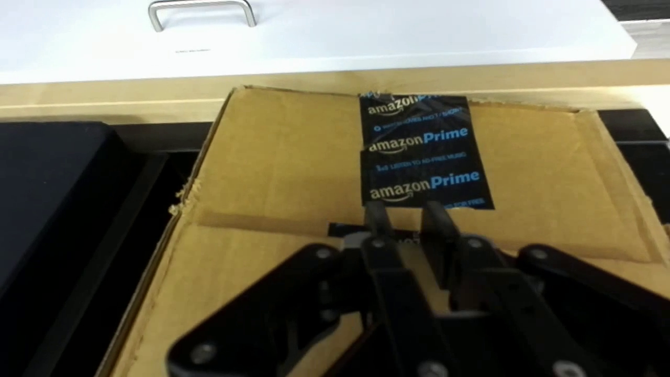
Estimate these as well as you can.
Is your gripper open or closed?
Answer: Nearly closed, with a small gap
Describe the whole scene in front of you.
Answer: A worn cardboard box with black Amazon Prime tape sits below my dark gripper, with a dark object to its left. Behind it is a light wooden edge and a white panel with a curved metal handle.
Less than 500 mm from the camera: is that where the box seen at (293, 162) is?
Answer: Yes.
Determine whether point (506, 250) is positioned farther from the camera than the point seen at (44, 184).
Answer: No.
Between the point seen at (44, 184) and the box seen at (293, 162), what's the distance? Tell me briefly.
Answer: Best guess: 181 mm.
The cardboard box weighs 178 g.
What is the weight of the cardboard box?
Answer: 178 g
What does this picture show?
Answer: It shows my black gripper over a brown cardboard box sealed with printed tape, near a white panel with a metal handle.
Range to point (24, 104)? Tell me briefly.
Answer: About 343 mm from the camera.
